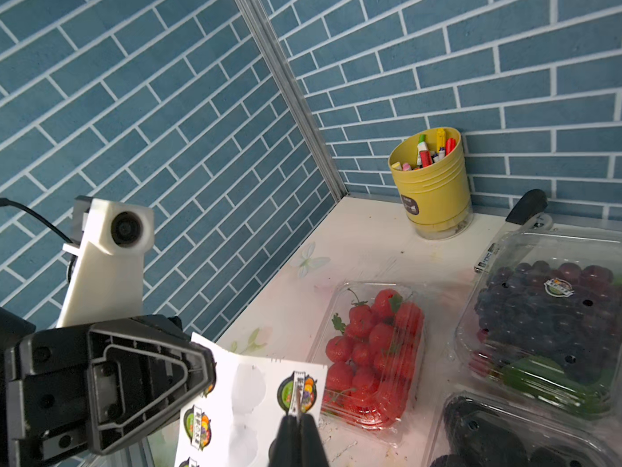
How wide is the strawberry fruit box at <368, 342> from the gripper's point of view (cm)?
Something like 15.0 cm.

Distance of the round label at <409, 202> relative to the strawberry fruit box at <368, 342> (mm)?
Roughly 245 mm.

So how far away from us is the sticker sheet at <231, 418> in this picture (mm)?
About 138 mm from the camera.

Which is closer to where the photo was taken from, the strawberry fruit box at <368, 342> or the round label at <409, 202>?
Looks like the strawberry fruit box.

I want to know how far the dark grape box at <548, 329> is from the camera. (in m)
The depth is 0.308 m.

